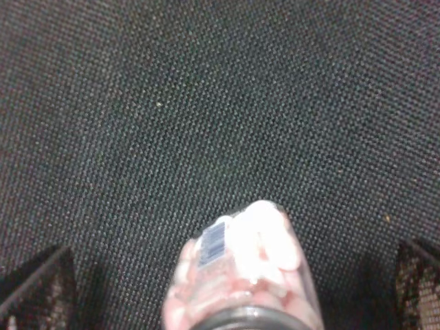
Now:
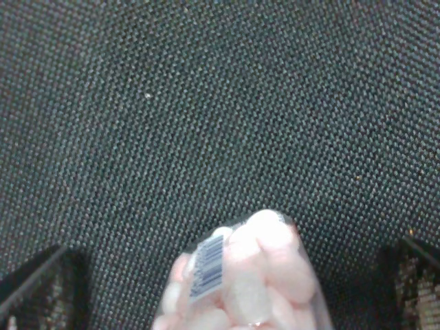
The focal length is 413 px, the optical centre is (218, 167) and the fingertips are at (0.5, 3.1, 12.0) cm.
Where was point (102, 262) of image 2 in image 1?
[119, 249]
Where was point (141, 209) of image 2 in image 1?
[154, 202]
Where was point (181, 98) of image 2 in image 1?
[187, 106]
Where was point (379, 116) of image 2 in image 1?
[355, 118]
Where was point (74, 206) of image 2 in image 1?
[96, 200]
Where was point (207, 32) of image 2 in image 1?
[208, 51]
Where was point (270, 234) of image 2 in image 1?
[265, 220]
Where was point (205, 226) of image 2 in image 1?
[209, 216]
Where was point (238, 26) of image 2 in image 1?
[233, 45]
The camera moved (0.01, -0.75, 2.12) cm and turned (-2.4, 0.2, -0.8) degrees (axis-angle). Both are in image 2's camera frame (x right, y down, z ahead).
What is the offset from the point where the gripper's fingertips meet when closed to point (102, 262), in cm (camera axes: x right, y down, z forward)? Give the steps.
Same point in image 1: (119, 249)
Lens distortion: small
Corrected for the turn = (119, 249) rotated by (2.4, -0.2, 0.8) degrees = (117, 230)
Disparity in y = 230 - 262 = -32 px
Pixels from centre = 230 - 167 = 63 px
Depth = (focal length × move down - pixels from centre × move ahead) / disparity = (413 × (-0.75) - 63 × 2.12) / (-32) = (-309.75 - 133.56) / (-32) = -443.31 / (-32) = 13.9 cm
Right of the camera = (x - centre x) × depth / focal length = (102 - 218) × 13.9 / 413 = -3.9 cm
Down from the camera = (y - centre y) × depth / focal length = (262 - 167) × 13.9 / 413 = 3.2 cm
From the fingertips = (right, down, depth) - fingertips = (-3.9, 3.2, 13.9) - (0.5, 3.1, 12.0) = (-4.4, 0.1, 1.9) cm
Would the fingertips close on that exact spot? no
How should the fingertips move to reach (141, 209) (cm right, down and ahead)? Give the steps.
Same point in image 1: (154, 202)
Lens distortion: small
Corrected for the turn = (154, 202) rotated by (2.4, -0.2, 0.8) degrees = (152, 184)
Disparity in y = 184 - 209 = -25 px
Pixels from centre = 184 - 167 = 17 px
Depth = (focal length × move down - pixels from centre × move ahead) / disparity = (413 × (-0.75) - 17 × 2.12) / (-25) = (-309.75 - 36.04) / (-25) = -345.79 / (-25) = 13.8 cm
Right of the camera = (x - centre x) × depth / focal length = (141 - 218) × 13.8 / 413 = -2.6 cm
Down from the camera = (y - centre y) × depth / focal length = (209 - 167) × 13.8 / 413 = 1.4 cm
From the fingertips = (right, down, depth) - fingertips = (-2.6, 1.4, 13.8) - (0.5, 3.1, 12.0) = (-3.1, -1.7, 1.8) cm
Would the fingertips close on that exact spot? no
